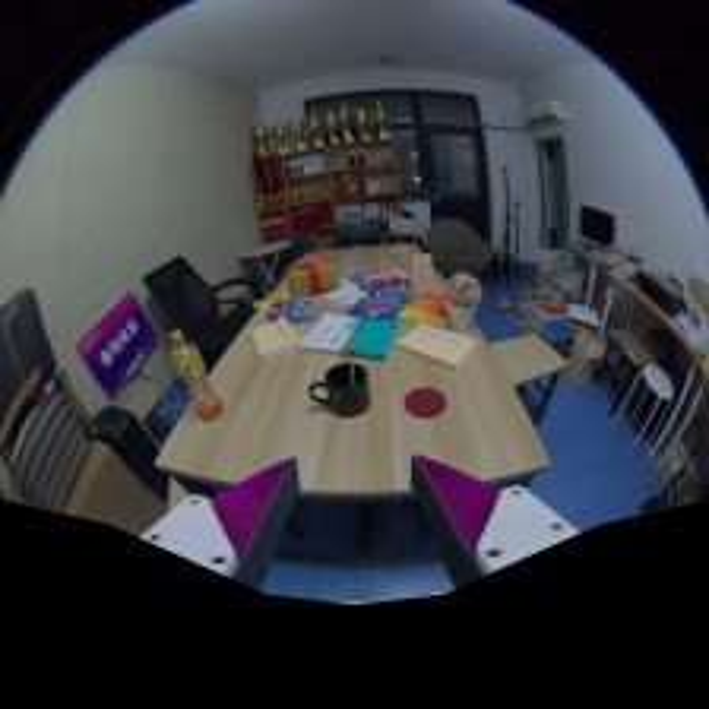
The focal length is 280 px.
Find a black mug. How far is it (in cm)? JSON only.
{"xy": [349, 390], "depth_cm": 53.7}
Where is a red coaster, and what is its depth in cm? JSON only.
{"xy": [422, 403], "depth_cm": 58.1}
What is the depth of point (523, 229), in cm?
310.8
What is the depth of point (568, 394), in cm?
143.6
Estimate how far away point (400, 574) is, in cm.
80.9
